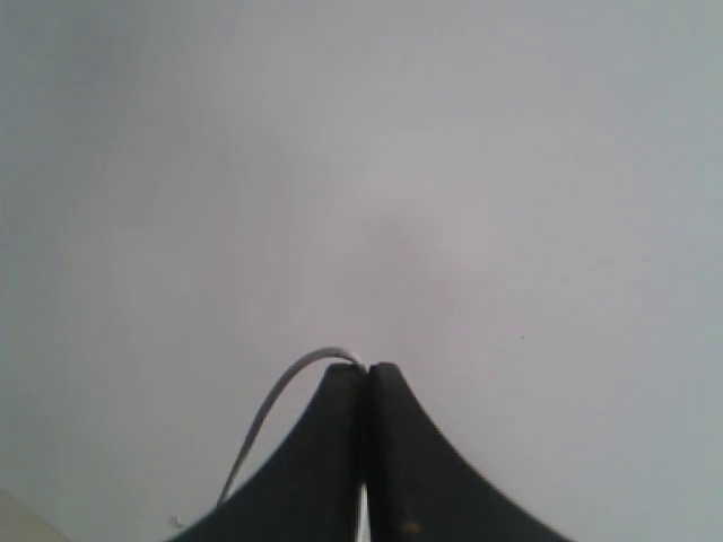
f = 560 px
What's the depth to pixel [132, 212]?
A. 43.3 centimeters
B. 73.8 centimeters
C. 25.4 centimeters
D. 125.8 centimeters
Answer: B. 73.8 centimeters
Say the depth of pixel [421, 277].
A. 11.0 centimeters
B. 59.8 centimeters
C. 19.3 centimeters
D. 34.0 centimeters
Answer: B. 59.8 centimeters
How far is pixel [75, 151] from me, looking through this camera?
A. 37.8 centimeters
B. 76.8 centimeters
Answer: B. 76.8 centimeters
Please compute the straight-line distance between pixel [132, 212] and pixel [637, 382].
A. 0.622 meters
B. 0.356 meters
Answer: A. 0.622 meters
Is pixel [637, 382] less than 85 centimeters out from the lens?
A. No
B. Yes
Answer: B. Yes
